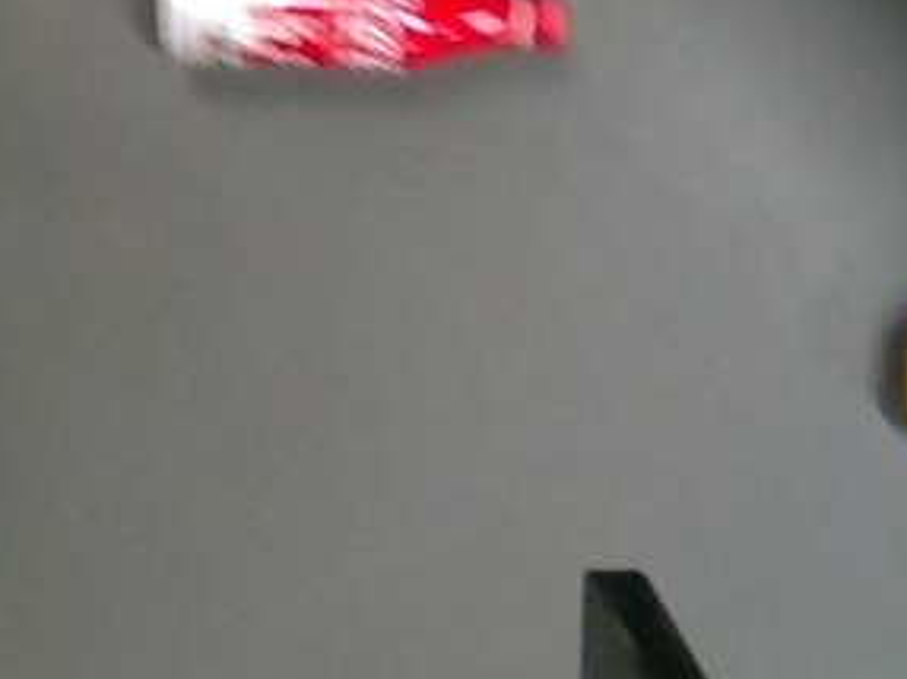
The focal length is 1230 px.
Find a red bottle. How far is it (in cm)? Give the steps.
Position in the image: (318, 14)
Edge pixels: (155, 6), (564, 23)
Size in pixels = √((564 - 155)² + (23 - 6)²) = 409 px
Physical size ≈ 19.6 cm
Depth = focal length · physical size / size in pixels = 1230 · 19.6 / 409 = 58.9 cm
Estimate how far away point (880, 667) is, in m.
0.66
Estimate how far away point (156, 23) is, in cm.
62.1
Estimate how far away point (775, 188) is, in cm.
62.0
